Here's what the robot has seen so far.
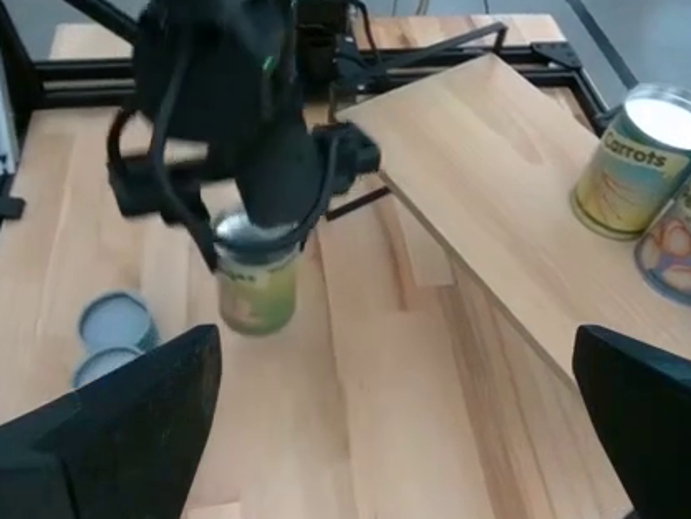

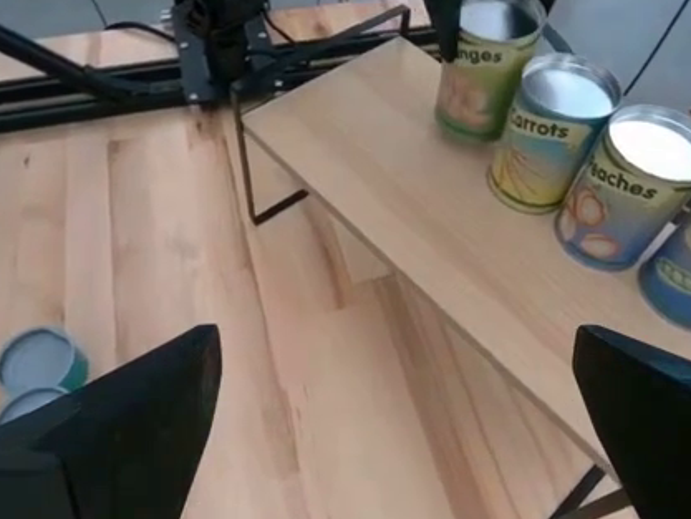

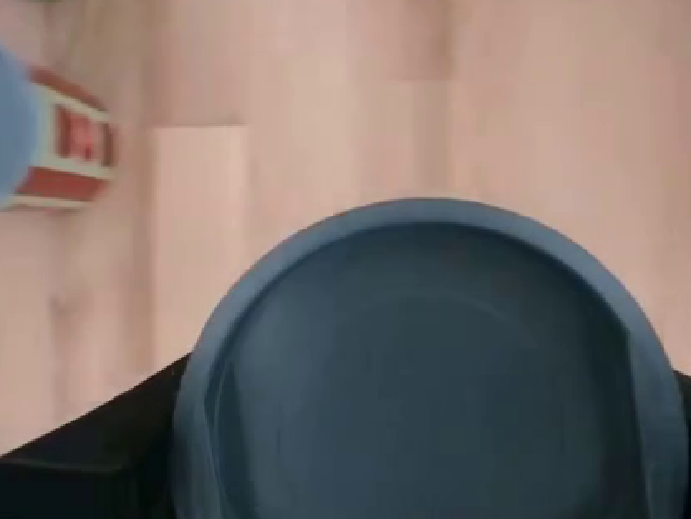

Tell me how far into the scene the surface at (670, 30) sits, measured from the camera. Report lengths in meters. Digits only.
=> 0.228
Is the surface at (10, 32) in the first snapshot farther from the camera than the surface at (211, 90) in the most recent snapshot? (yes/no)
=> yes
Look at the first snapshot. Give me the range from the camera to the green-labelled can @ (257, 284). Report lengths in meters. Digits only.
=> 0.413
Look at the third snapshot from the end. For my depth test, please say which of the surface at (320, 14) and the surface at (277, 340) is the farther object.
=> surface at (320, 14)
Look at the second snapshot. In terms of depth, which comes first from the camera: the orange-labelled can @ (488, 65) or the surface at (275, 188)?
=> orange-labelled can @ (488, 65)
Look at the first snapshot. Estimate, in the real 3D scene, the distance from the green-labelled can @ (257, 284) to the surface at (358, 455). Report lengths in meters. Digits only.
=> 0.173
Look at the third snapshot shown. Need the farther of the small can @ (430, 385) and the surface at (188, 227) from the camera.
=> surface at (188, 227)
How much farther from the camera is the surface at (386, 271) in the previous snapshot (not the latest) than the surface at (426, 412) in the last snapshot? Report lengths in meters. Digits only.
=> 0.478
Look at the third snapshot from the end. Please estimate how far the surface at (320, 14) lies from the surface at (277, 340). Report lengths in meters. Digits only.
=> 0.381
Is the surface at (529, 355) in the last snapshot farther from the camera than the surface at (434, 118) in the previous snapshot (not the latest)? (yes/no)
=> no
